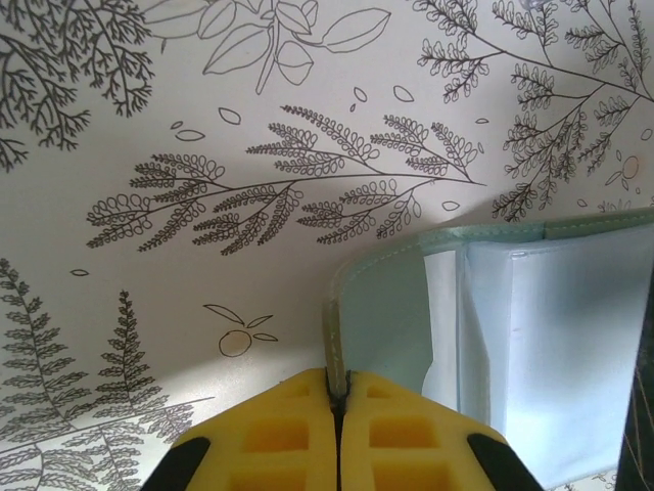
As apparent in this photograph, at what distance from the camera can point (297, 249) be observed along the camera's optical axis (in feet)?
0.353

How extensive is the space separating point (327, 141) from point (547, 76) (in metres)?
0.080

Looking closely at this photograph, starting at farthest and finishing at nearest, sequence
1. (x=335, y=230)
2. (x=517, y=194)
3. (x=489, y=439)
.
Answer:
(x=517, y=194)
(x=335, y=230)
(x=489, y=439)

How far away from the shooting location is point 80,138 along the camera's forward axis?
3.27 inches

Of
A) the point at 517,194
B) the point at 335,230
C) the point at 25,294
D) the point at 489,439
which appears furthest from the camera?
the point at 517,194

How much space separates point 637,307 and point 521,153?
6.9cm

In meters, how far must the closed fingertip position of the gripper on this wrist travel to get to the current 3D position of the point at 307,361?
0.024

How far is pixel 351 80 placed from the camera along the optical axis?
10.3 centimetres

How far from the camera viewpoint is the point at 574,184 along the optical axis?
14.3cm

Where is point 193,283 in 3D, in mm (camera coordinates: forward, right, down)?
(99, -34, 9)

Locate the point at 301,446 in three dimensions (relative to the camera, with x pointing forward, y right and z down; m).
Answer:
(0.071, -0.005, 0.036)

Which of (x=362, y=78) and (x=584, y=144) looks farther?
(x=584, y=144)

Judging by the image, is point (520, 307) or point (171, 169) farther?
point (520, 307)

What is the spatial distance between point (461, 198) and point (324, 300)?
0.054 metres

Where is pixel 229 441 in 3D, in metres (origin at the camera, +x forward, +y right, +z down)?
(0.062, -0.016, 0.031)

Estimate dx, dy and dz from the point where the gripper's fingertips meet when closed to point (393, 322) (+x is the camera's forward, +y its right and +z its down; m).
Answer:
(0.026, 0.017, -0.011)

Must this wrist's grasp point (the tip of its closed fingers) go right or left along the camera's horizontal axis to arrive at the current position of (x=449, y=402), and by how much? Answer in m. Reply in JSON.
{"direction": "right", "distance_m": 0.038}

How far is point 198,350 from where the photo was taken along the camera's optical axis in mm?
103

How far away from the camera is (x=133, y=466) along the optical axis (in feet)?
0.339

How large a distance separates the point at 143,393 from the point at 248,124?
0.072 meters

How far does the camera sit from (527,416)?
14.0 cm

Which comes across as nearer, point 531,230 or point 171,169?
point 171,169

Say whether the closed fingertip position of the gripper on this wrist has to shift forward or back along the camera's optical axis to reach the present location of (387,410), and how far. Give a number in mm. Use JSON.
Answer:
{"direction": "back", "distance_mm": 23}

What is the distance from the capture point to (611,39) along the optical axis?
13.5 centimetres

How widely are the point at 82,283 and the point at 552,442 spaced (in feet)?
0.539

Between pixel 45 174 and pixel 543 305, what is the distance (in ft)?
0.460

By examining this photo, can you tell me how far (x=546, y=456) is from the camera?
14.9cm
